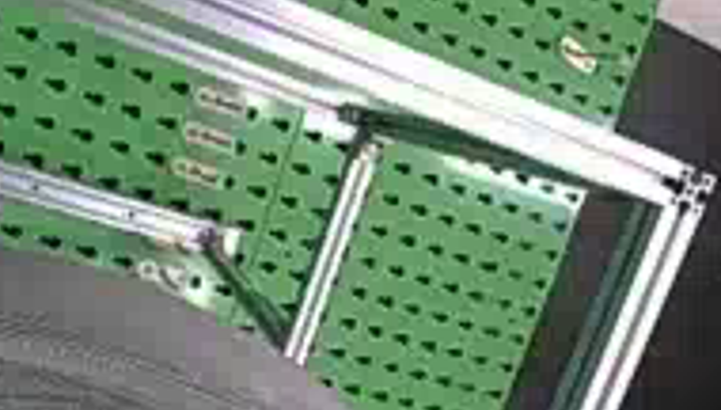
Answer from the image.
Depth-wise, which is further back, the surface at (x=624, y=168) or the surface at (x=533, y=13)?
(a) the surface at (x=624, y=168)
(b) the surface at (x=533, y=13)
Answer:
(b) the surface at (x=533, y=13)
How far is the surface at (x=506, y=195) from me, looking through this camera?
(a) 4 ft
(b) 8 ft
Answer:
(a) 4 ft
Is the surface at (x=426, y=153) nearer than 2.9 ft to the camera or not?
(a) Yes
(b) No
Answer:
(b) No
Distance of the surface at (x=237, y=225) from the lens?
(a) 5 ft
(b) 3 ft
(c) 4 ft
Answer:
(c) 4 ft
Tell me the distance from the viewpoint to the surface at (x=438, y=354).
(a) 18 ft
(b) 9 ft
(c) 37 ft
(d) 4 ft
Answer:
(d) 4 ft
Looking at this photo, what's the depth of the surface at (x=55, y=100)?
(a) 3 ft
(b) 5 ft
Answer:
(a) 3 ft
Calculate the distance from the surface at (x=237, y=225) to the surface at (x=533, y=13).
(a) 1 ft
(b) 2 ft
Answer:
(b) 2 ft
